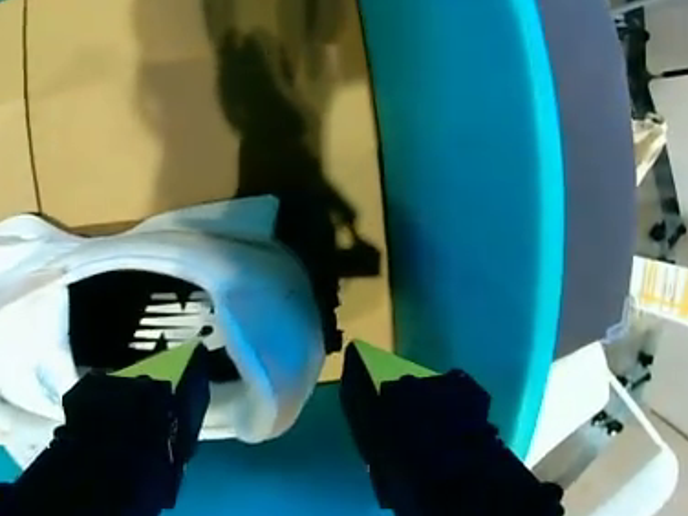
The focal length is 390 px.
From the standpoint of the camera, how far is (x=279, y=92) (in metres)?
0.19

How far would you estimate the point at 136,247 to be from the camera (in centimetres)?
12.0

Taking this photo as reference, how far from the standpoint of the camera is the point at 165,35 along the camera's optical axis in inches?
6.81

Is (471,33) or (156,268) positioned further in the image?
(156,268)

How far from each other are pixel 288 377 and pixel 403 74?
0.435ft

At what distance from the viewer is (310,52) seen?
0.626 ft

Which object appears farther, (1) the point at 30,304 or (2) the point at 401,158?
(2) the point at 401,158

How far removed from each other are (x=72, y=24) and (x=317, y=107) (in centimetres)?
16.2

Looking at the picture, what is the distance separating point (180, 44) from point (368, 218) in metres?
0.15

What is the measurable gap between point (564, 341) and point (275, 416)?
0.28 metres

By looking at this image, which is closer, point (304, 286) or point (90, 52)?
point (304, 286)

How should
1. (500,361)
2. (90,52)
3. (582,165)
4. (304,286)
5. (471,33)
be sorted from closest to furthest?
(471,33) < (500,361) < (304,286) < (90,52) < (582,165)

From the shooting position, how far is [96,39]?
0.538 feet

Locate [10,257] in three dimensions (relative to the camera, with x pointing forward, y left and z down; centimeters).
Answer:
(13.7, 16.0, 0.7)

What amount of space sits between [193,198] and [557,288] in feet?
0.59

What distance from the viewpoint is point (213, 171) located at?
198 millimetres

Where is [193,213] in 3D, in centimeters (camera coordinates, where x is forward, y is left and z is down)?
(18.4, 7.6, -2.2)

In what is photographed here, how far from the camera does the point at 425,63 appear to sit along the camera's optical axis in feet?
0.43

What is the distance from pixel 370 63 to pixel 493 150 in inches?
4.94

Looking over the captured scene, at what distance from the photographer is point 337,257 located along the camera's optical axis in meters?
0.22

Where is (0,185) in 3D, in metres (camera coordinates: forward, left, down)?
(0.172, 0.217, -0.038)

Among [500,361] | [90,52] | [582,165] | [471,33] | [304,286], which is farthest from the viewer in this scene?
[582,165]

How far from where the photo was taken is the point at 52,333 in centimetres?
10.4
